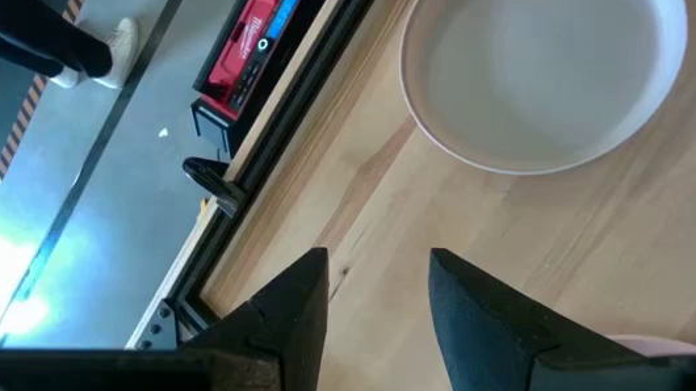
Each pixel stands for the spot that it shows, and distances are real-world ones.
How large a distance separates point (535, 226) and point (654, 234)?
0.238 feet

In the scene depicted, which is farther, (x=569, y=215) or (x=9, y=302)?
(x=9, y=302)

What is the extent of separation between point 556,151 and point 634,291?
106 millimetres

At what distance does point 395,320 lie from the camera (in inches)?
13.49

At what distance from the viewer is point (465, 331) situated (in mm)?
82

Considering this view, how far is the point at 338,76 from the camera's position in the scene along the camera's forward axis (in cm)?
38.2

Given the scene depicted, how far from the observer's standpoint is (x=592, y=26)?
0.302 m

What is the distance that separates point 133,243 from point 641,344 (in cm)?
177.1

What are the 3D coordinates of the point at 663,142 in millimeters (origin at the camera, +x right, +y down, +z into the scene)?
(210, -35, 280)

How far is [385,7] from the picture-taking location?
368 millimetres

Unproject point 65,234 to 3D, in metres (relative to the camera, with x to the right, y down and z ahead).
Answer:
(-1.264, 0.173, 1.876)

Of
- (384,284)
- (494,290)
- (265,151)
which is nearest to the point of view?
(494,290)

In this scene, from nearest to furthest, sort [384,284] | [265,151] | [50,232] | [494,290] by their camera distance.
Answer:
[494,290] → [384,284] → [265,151] → [50,232]

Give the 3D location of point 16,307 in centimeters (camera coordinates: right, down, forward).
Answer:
(-156.4, 53.0, 197.7)

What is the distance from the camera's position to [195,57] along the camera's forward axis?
1.647 meters

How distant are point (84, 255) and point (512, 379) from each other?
2107mm

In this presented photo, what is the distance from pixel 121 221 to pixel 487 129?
1.756m

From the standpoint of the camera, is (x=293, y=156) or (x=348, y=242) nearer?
(x=348, y=242)

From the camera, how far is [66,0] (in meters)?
2.026

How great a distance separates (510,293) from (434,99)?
0.282 meters

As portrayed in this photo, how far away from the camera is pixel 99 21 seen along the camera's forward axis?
1.913m

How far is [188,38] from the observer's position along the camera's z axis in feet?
5.476

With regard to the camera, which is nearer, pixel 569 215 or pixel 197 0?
pixel 569 215
